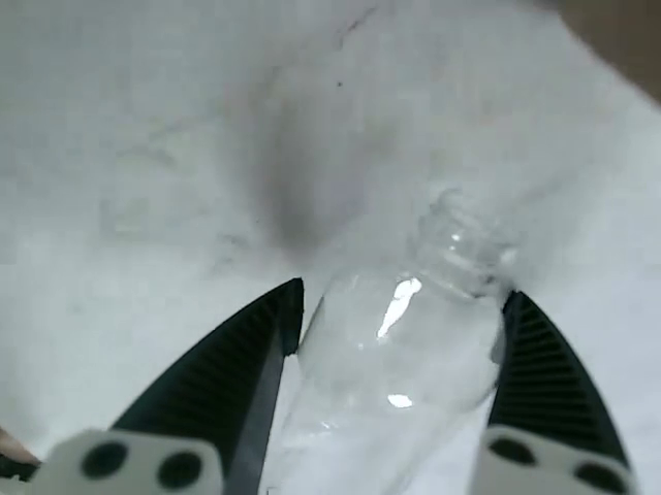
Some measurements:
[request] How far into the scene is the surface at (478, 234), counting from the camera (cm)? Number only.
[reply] 13.1
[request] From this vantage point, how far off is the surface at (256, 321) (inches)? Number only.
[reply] 4.6
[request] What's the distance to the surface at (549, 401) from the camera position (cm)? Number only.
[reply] 9.1
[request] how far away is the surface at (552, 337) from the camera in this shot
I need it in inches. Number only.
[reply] 4.3
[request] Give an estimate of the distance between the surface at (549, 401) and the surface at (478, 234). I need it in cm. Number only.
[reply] 5.2
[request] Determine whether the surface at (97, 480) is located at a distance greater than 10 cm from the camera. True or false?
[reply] False
